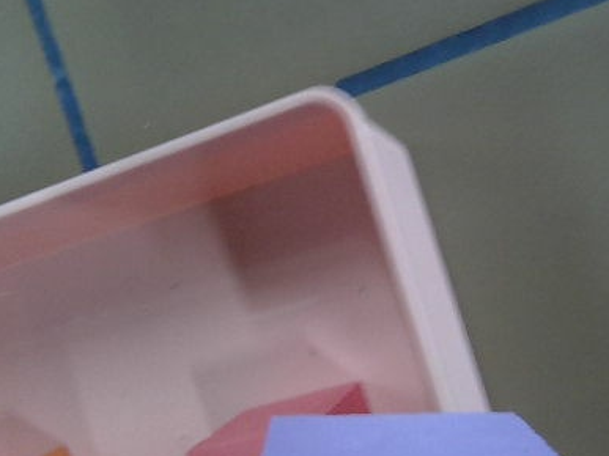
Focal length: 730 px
* **the point at [195, 211] distance from viewpoint:** 36 centimetres
* **nearer item, the point at [107, 22] vs the point at [501, 195]:** The point at [501, 195]
* **which farther the point at [145, 357] vs the point at [482, 22]:** The point at [145, 357]
